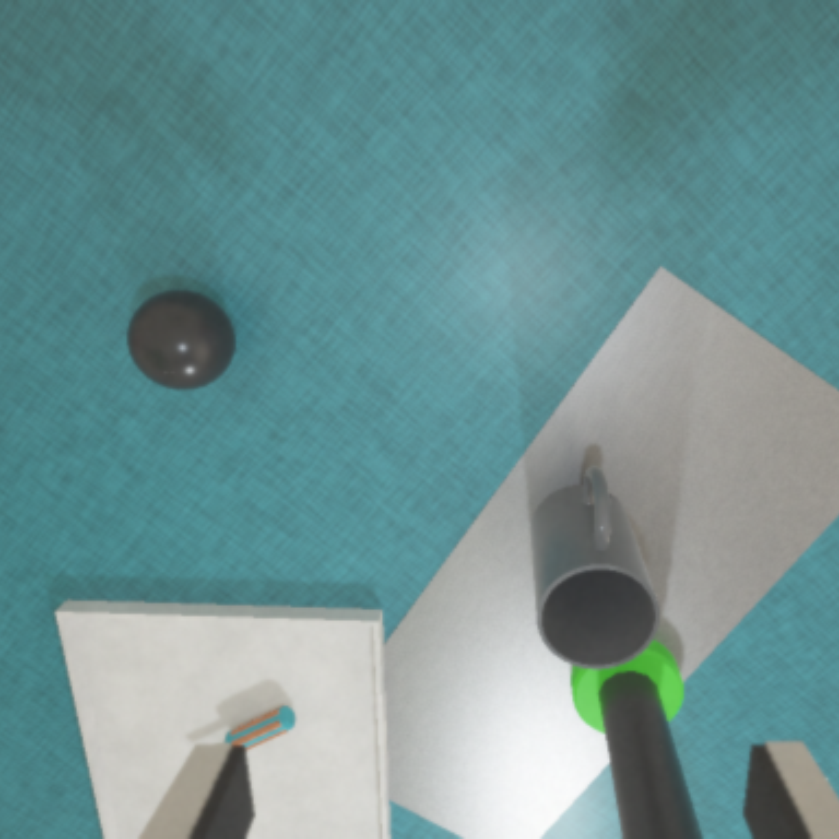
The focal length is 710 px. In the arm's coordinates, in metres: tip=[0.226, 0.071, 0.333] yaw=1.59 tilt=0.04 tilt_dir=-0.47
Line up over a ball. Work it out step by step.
Ball: at (180, 339)
Where the gripper would land: (502, 311)
Offset right in the picture ~ -0.199 m
Offset up in the picture ~ -0.003 m
Picture right, in the arm's axes = (cos(yaw), sin(yaw)) = (cos(1.59), sin(1.59)) = (-0.019, 1.000)
Picture up, in the arm's axes = (-sin(yaw), cos(yaw)) = (-1.000, -0.019)
Move = offset right * picture right + offset up * picture up = -0.199 * (-0.019, 1.000) + (-0.003) * (-1.000, -0.019) = (0.007, -0.199) m
Goal = tip + move = (0.226, 0.071) + (0.007, -0.199) = (0.233, -0.128) m
Length of the move = sqrt(0.007**2 + (-0.199)**2) = 0.199 m
Lined up to begin with (within 0.02 m)? 0.199 >= 0.02, so no
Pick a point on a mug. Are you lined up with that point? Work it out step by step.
Mug: at (597, 599)
Where the gripper would land: (502, 311)
Offset right in the picture ~ 0.067 m
Offset up in the picture ~ -0.202 m
Picture right, in the arm's axes = (cos(yaw), sin(yaw)) = (cos(1.59), sin(1.59)) = (-0.019, 1.000)
Picture up, in the arm's axes = (-sin(yaw), cos(yaw)) = (-1.000, -0.019)
Move = offset right * picture right + offset up * picture up = 0.067 * (-0.019, 1.000) + (-0.202) * (-1.000, -0.019) = (0.201, 0.071) m
Goal = tip + move = (0.226, 0.071) + (0.201, 0.071) = (0.427, 0.142) m
Length of the move = sqrt(0.201**2 + 0.071**2) = 0.213 m
Lined up (within 0.02 m)? 0.213 >= 0.02, so no
